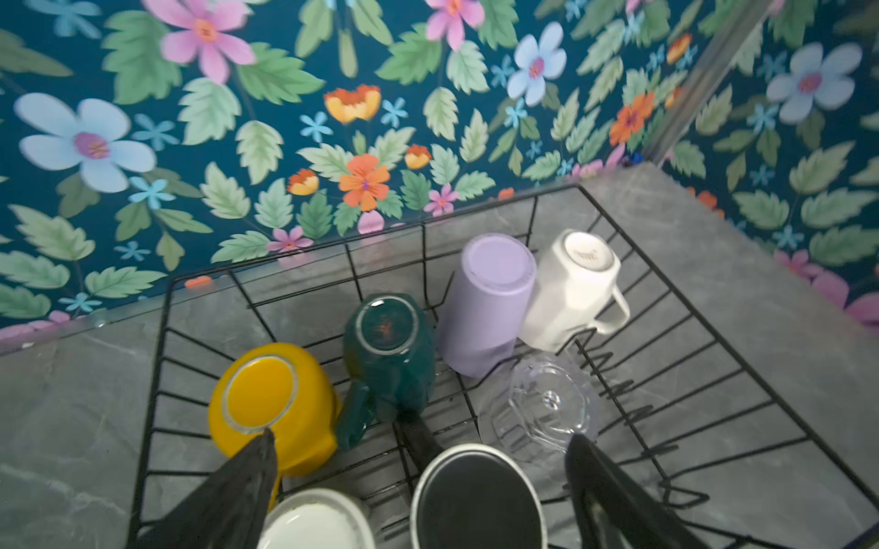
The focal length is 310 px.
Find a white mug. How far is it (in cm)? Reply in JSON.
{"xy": [578, 267], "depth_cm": 26.6}
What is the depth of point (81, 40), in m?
0.24
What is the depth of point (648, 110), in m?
0.55
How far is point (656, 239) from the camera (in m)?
0.48
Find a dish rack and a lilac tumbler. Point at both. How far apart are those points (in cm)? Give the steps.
Dish rack: pixel (700, 431), depth ≈ 32.7 cm
Lilac tumbler: pixel (483, 309), depth ≈ 24.5 cm
Offset in the image plane ≈ 28.1 cm
Depth offset = 32.7 − 24.5 = 8.2 cm
Distance = √(offset in the image plane² + depth offset²) = √(28.1² + 8.2²) = 29.3 cm
